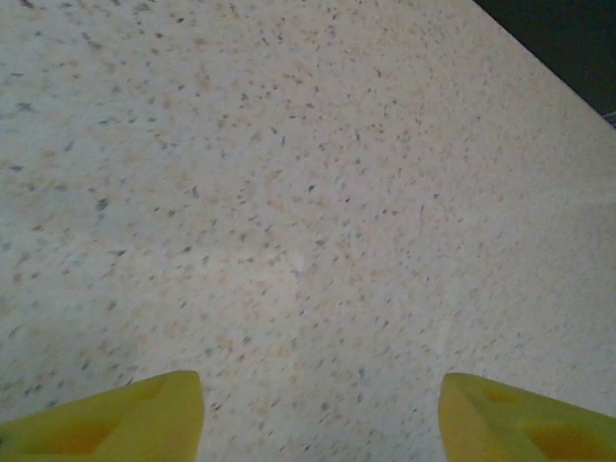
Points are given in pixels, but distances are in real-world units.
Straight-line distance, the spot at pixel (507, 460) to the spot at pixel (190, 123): 0.15 m.
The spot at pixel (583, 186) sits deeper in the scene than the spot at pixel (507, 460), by 0.39 m.
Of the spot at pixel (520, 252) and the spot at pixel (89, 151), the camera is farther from the spot at pixel (520, 252).
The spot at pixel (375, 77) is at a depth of 0.25 m.
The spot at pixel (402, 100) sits 0.26 m from the camera.
